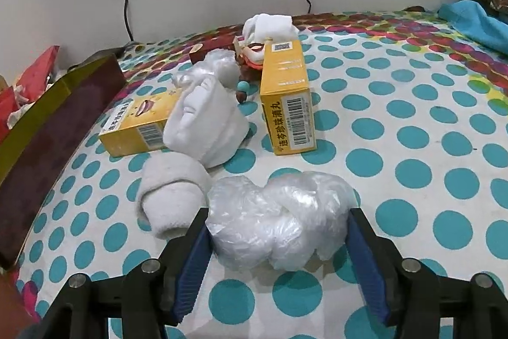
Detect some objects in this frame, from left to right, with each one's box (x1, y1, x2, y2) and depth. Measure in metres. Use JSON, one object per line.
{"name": "yellow medicine box", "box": [98, 90, 181, 157], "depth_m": 0.204}
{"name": "rolled white sock", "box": [136, 152, 212, 238], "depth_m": 0.137}
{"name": "yellow medicine box", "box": [260, 40, 316, 155], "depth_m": 0.154}

